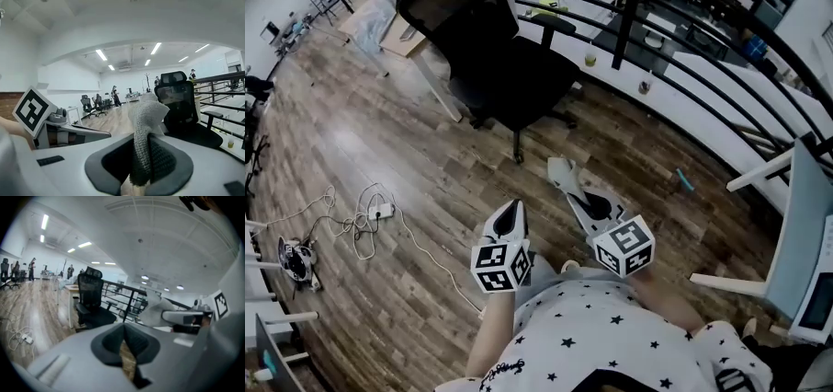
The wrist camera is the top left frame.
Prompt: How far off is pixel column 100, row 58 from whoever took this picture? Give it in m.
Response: 4.603 m

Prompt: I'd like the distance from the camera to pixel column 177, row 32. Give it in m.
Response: 1.460 m

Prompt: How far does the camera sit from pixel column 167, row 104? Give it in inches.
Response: 35.9 in

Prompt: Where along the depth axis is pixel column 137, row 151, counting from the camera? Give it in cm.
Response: 8.9 cm

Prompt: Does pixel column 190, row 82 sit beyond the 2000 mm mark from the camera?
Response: no

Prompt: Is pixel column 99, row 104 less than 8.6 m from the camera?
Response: yes

